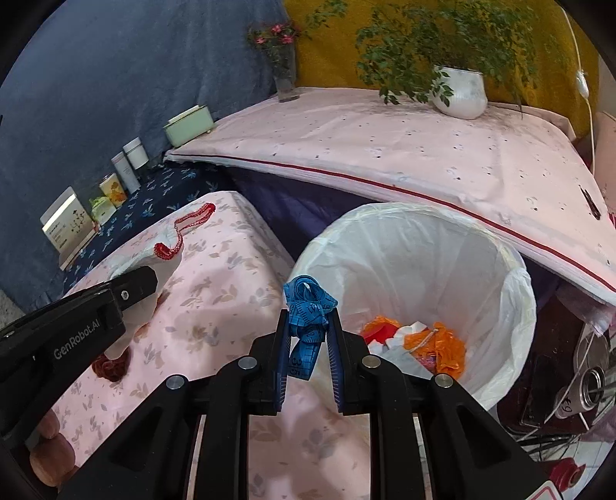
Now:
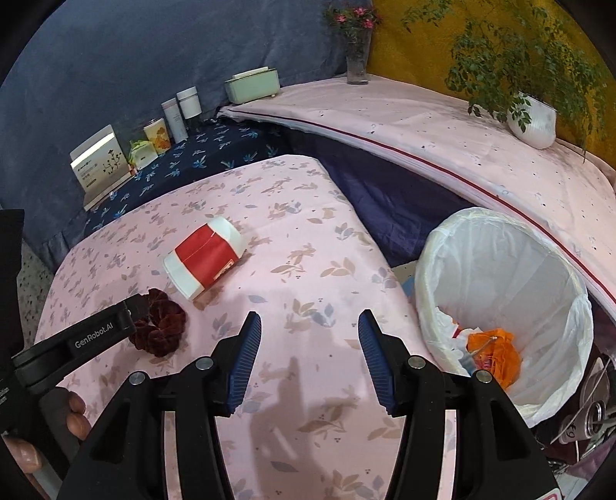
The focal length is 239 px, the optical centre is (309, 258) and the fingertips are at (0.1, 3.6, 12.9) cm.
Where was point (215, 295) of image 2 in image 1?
[145, 330]
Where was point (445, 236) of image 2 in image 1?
[322, 245]
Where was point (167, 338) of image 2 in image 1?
[115, 366]
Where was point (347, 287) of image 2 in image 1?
[230, 310]
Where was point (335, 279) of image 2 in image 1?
[222, 305]
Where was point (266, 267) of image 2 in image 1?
[177, 302]
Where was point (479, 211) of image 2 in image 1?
[369, 208]
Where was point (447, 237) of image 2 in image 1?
[327, 245]
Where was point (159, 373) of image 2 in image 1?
[115, 393]
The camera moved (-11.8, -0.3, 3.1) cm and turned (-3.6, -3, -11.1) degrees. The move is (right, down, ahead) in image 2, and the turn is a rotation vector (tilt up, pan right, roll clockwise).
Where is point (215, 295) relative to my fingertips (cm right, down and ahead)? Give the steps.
Match in image 1: (145, 330)
Lens distortion: too large to triangulate
Estimated depth ≈ 23.9 cm
Right of the camera ≈ -10.1 cm
Down from the camera ≈ 4.0 cm
From the fingertips = (right, down, depth) − fingertips = (-10.1, 4.0, 23.9) − (0.1, 3.6, 12.9) = (-10.2, 0.4, 11.0) cm
Would closing now pinch that exact spot? no
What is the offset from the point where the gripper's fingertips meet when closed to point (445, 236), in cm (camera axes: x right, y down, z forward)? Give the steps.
Match in image 1: (322, 245)
Lens distortion: too large to triangulate
Estimated depth ≈ 23.3 cm
Right of the camera ≈ 15.0 cm
Down from the camera ≈ -2.4 cm
From the fingertips = (right, down, depth) − fingertips = (15.0, -2.4, 23.3) − (0.1, 3.6, 12.9) = (14.9, -6.0, 10.4) cm
Would closing now pinch that exact spot? no
